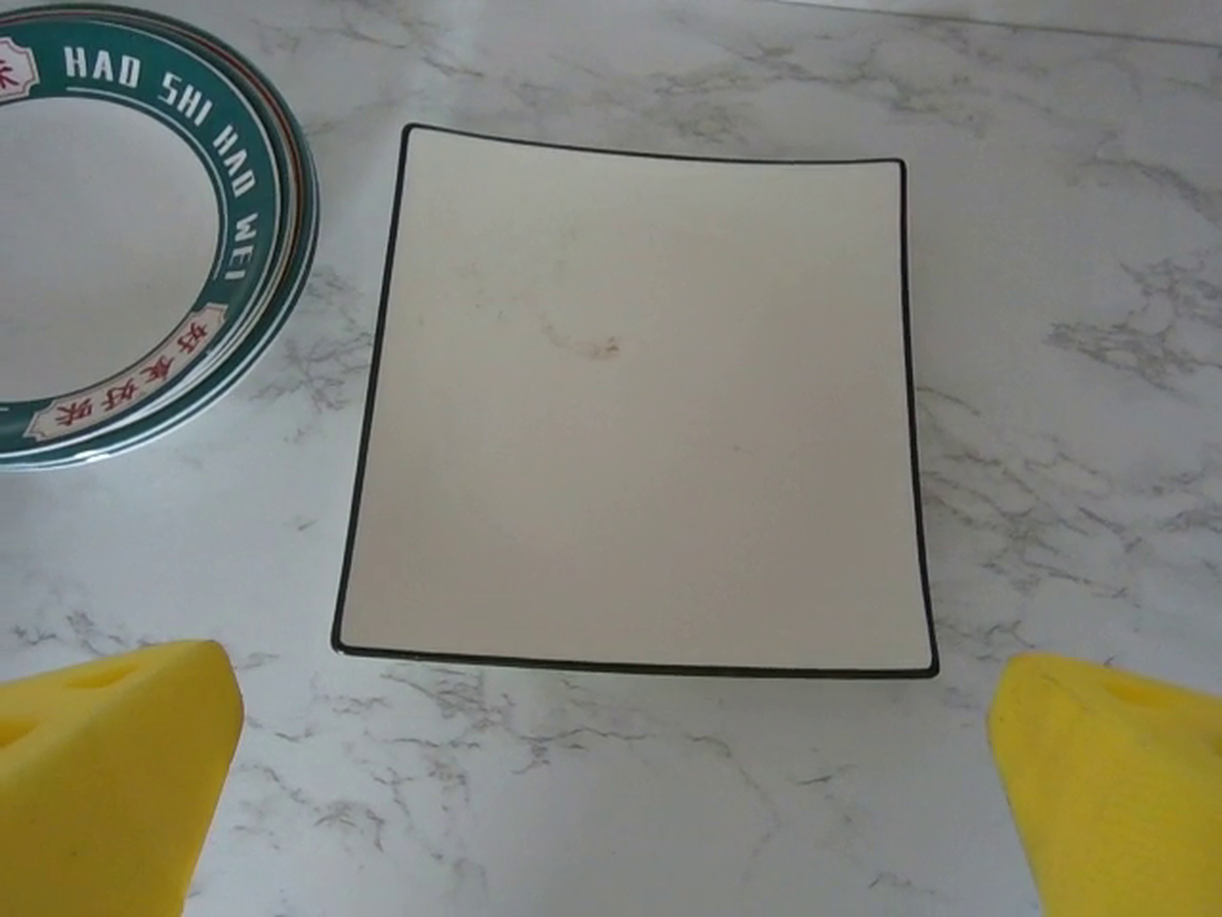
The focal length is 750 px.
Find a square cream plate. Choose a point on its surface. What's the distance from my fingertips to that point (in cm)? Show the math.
Where the fingertips would meet: pixel (616, 688), depth ≈ 9.5 cm
Square cream plate: pixel (642, 400), depth ≈ 31.1 cm
Forward = object depth - fingertip depth = 31.1 - 9.5 = 21.6 cm
Right of the fingertips ≈ 1.3 cm
Down from the fingertips ≈ -5.3 cm
Straight-line distance = sqrt(forward^2 + right^2 + down^2) = sqrt(21.6^2 + 1.3^2 + (-5.3)^2) = 22.3 cm
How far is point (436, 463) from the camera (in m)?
0.298
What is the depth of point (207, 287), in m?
0.278
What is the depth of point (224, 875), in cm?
26.0
